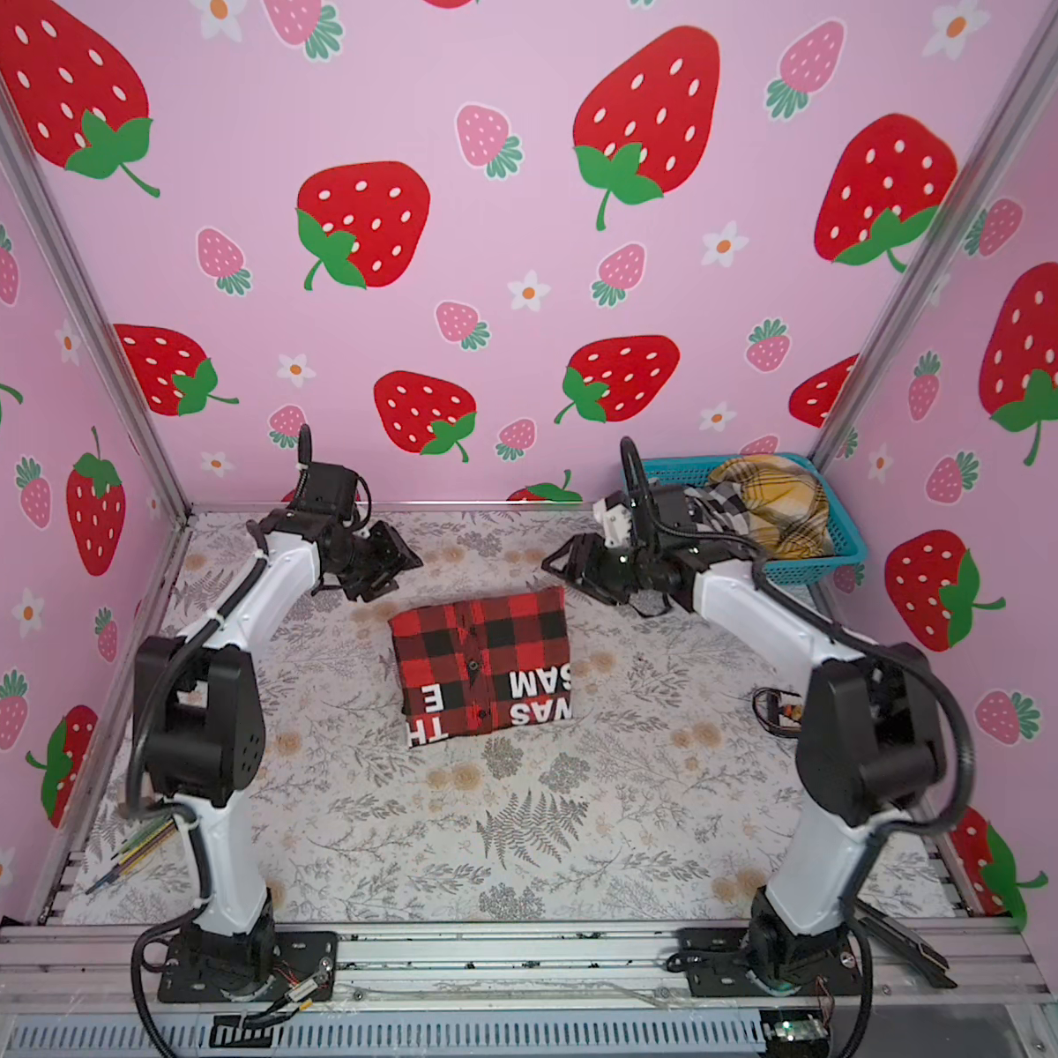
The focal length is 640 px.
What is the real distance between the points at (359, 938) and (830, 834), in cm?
54.7
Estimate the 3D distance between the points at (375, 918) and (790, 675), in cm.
56.5
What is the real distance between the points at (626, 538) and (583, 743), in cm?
30.6
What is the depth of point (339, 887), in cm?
81.8
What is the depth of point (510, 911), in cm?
79.6
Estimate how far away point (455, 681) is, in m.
0.90
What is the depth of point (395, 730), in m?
0.95
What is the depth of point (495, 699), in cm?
90.2
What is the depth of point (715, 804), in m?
0.88
